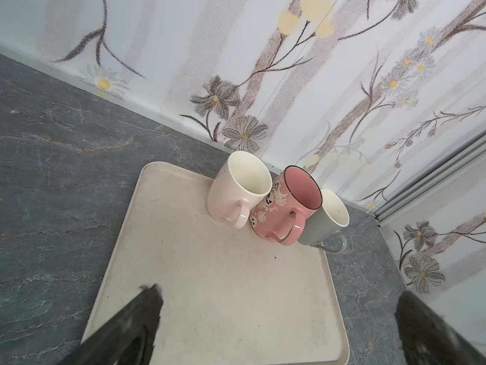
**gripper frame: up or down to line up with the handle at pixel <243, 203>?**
Down.

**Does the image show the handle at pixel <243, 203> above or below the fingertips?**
Above.

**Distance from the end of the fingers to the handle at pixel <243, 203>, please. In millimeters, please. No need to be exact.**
About 247 mm.

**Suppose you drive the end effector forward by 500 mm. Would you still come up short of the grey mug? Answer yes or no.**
No.

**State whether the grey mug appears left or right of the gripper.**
Right.

